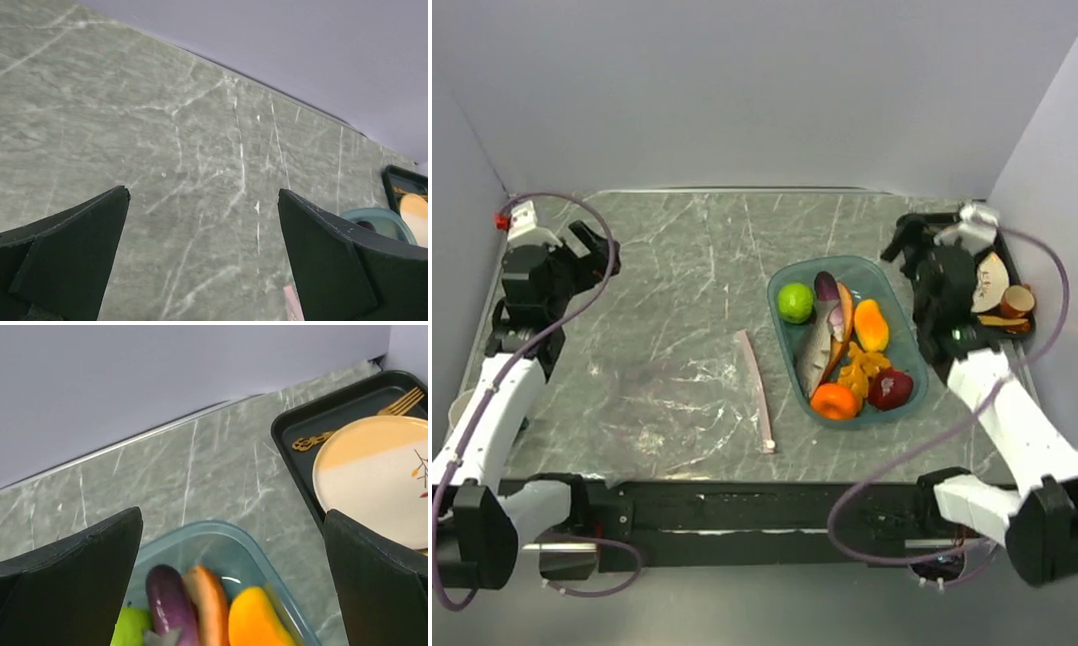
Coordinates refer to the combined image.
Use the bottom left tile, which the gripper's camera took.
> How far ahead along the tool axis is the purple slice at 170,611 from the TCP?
2.4 centimetres
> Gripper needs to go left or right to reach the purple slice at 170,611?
left
